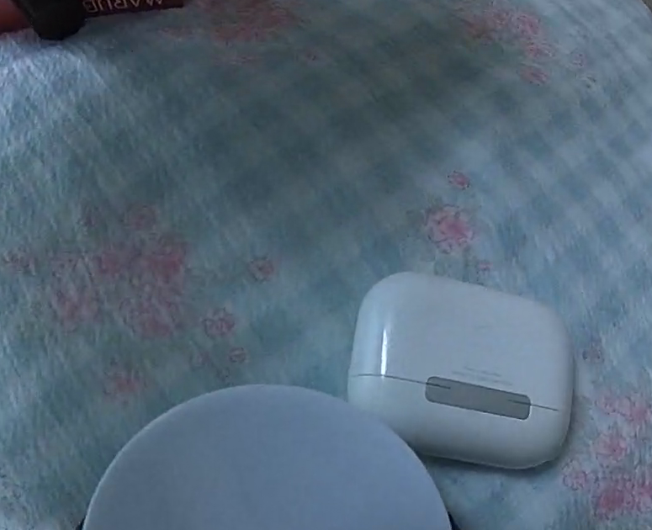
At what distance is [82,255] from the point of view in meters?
0.120

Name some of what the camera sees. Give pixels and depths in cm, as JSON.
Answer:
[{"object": "white earbud case", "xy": [462, 366], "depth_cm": 10.8}]

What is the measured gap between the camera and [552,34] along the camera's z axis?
6.86 inches

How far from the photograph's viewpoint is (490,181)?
0.143m

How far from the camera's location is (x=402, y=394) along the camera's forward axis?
0.343ft

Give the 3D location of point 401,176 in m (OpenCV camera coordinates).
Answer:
(0.021, -0.024, 0.139)

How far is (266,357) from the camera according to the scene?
4.62 inches

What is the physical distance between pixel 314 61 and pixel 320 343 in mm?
86

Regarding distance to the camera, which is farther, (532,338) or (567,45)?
(567,45)

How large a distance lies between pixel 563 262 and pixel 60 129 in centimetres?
14.6

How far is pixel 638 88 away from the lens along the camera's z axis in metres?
0.174

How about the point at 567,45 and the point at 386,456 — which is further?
the point at 567,45

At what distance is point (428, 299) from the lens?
0.116 metres

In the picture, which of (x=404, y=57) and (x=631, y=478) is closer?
(x=631, y=478)

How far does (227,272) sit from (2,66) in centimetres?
10.9

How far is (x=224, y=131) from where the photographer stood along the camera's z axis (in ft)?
0.450

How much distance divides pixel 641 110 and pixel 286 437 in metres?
0.181

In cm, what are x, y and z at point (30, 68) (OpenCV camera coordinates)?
(-9.0, -6.9, 13.9)
